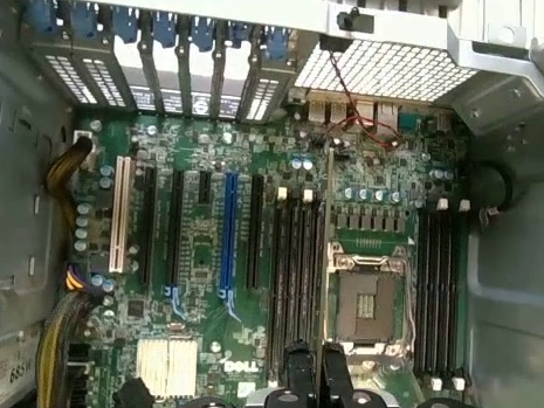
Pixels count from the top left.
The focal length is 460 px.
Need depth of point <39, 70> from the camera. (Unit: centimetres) 28.0 cm
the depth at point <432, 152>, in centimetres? 40.0 cm
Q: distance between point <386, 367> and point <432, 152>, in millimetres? 187 mm
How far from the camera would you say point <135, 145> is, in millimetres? 359 mm
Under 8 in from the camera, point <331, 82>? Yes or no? no
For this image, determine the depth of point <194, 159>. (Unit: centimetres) 36.6 cm
